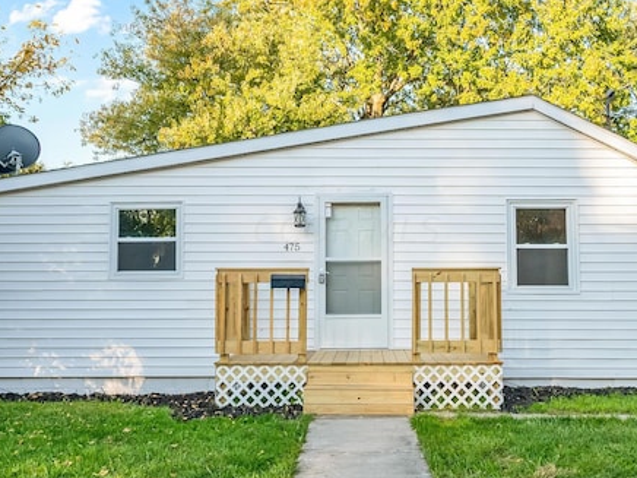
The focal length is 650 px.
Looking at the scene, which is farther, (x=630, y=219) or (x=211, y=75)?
(x=211, y=75)

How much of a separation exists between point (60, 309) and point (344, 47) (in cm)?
1302

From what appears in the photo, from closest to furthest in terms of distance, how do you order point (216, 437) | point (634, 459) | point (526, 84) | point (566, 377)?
1. point (634, 459)
2. point (216, 437)
3. point (566, 377)
4. point (526, 84)

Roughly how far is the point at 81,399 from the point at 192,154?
300 cm

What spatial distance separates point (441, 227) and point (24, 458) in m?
4.80

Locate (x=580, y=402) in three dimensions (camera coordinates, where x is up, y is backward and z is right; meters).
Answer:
(-1.61, -6.30, 2.58)

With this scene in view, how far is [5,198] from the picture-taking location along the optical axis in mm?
7706

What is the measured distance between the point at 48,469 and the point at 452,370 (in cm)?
378

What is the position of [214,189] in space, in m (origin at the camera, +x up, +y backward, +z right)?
(0.58, -7.59, -1.21)

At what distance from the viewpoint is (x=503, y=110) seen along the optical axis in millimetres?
7426

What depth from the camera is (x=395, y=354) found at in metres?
6.93

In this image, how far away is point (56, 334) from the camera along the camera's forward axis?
25.1 feet

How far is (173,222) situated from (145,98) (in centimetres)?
1326

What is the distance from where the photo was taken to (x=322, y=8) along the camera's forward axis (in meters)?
18.4

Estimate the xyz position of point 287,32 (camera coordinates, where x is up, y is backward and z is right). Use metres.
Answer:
(5.86, -18.35, -0.88)

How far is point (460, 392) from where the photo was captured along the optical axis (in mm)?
6617

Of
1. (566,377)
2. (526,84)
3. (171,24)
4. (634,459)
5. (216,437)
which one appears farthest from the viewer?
(171,24)

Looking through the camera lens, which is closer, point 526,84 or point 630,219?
point 630,219

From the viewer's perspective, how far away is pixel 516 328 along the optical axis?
7.34 meters

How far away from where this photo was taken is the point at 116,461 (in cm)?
439

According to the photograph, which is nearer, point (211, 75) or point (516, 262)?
point (516, 262)

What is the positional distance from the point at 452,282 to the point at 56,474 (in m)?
4.36

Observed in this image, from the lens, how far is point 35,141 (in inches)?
349
